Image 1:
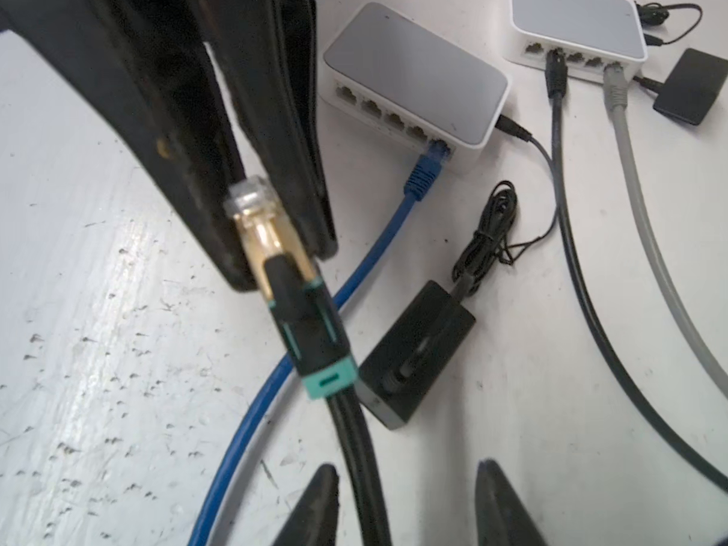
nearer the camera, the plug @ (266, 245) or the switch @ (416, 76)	The plug.
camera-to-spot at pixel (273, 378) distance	6 in.
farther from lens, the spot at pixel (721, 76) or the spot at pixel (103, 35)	The spot at pixel (721, 76).
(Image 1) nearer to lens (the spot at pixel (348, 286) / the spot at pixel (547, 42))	The spot at pixel (348, 286).
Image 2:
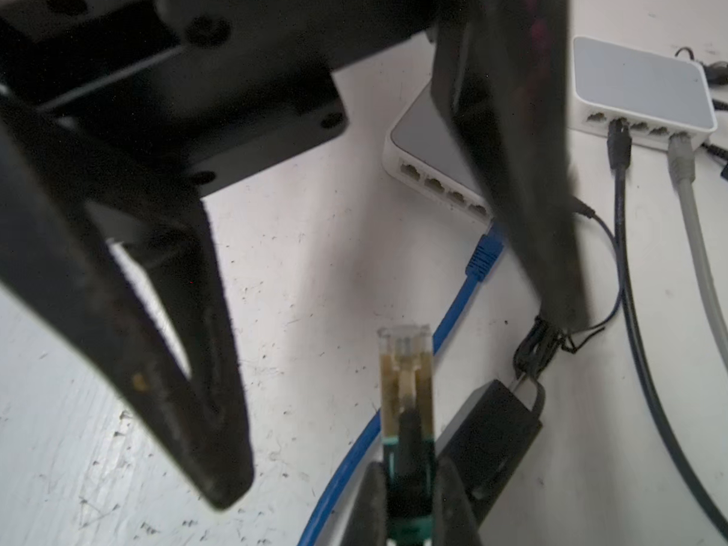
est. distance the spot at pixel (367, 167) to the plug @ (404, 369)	7 in.
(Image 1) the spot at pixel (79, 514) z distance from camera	6 in.
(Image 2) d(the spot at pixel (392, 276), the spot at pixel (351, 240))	1 in.
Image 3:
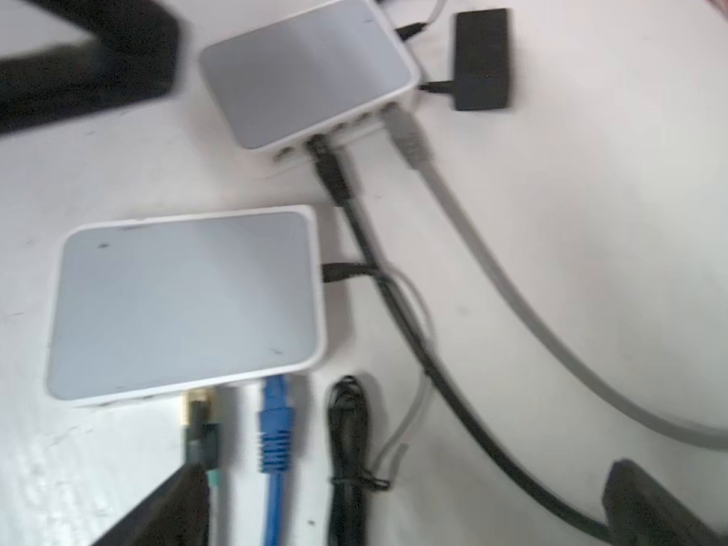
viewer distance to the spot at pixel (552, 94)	10 in.
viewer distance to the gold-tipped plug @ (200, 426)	7 in.
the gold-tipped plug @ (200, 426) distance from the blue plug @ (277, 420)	1 in.
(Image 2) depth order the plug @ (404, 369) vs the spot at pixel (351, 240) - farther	The spot at pixel (351, 240).
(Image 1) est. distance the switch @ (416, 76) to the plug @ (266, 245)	7 in.
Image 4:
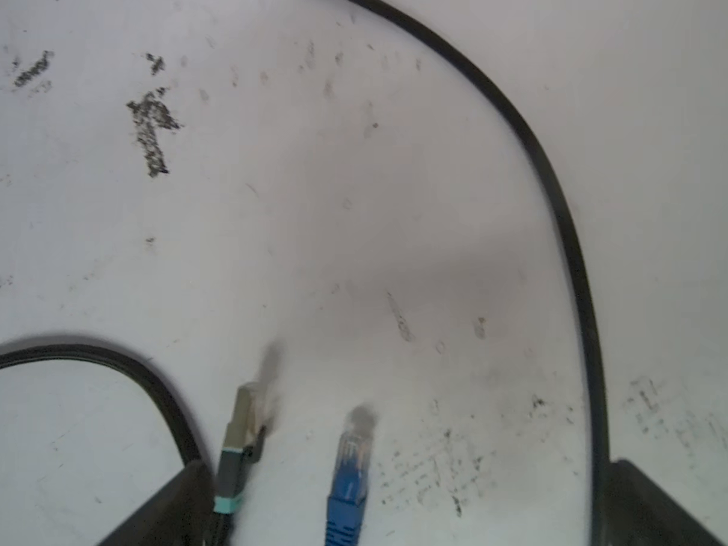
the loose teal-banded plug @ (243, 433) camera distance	6 in.
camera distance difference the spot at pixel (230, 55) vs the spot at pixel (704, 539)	6 in.
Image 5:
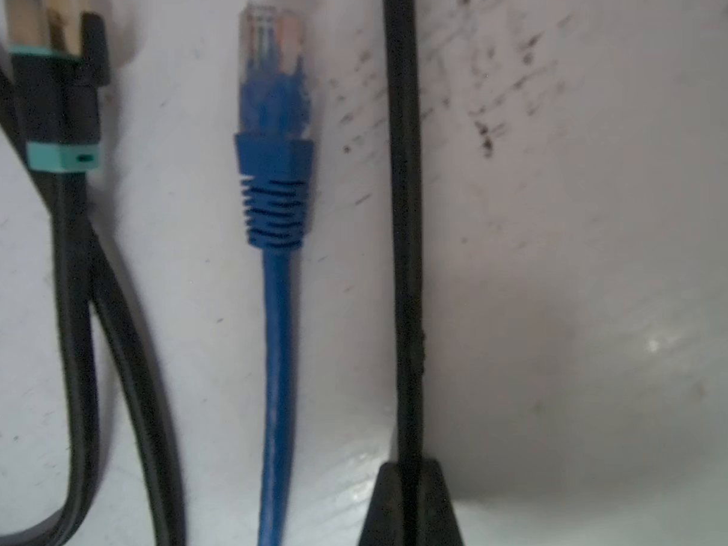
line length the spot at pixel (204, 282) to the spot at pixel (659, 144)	4 in.
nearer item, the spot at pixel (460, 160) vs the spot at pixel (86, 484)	The spot at pixel (460, 160).
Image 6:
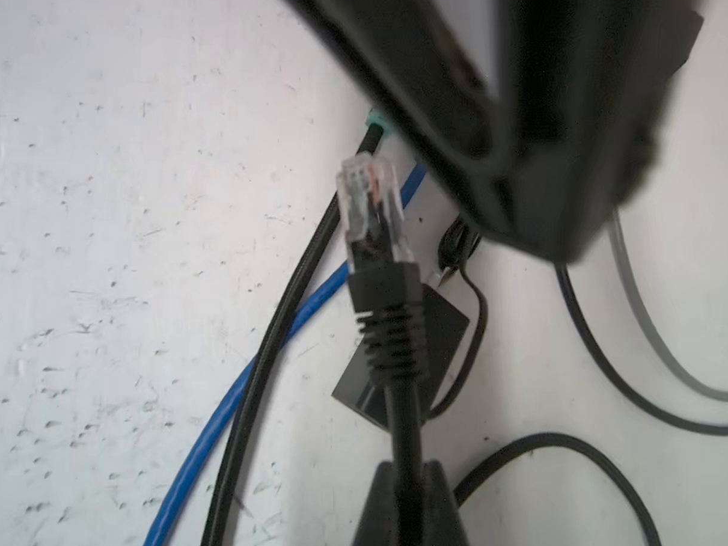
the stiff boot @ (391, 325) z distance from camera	3 in.
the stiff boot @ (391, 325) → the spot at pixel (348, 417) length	4 in.
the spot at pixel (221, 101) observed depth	7 in.
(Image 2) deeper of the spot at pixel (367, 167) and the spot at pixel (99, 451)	The spot at pixel (367, 167).
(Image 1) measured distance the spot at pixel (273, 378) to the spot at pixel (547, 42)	10 in.
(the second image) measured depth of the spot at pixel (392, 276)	9 in.
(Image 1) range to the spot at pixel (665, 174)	10 in.
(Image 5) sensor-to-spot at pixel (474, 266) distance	3 in.
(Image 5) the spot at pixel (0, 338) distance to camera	5 in.
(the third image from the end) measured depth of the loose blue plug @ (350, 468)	6 in.
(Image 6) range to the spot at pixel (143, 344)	6 in.
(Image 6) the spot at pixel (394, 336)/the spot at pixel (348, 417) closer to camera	The spot at pixel (394, 336).
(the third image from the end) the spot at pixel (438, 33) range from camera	7 in.
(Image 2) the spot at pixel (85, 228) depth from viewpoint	3 in.
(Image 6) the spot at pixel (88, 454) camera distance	6 in.
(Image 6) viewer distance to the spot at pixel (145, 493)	6 in.
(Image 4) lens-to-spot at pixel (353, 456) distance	6 in.
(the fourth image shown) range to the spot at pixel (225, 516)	7 in.
